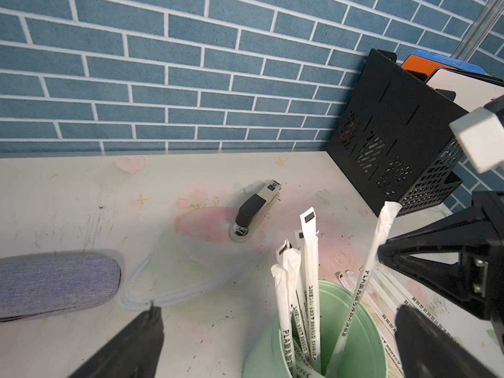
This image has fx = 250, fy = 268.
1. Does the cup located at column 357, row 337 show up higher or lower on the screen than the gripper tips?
lower
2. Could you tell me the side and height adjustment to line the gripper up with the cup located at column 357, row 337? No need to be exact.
7 cm to the right, 15 cm down
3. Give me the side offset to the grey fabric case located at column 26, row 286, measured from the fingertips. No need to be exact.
29 cm to the left
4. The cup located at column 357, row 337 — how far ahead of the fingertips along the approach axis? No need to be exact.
roughly 8 cm
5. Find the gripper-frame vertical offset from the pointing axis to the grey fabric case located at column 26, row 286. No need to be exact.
15 cm down
